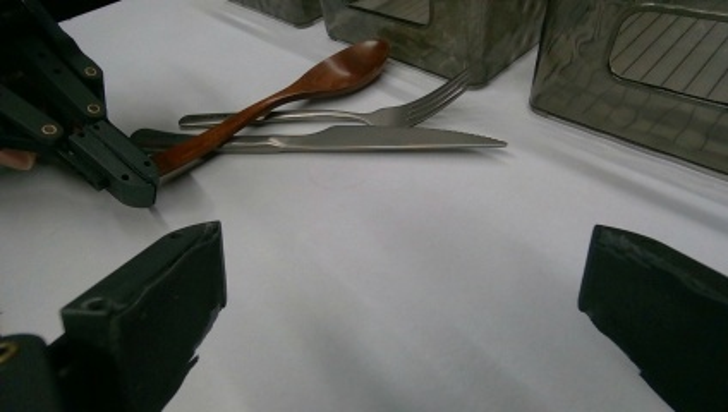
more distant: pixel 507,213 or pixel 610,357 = Pixel 507,213.
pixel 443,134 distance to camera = 7.6 in.
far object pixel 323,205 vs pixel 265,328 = Pixel 323,205.
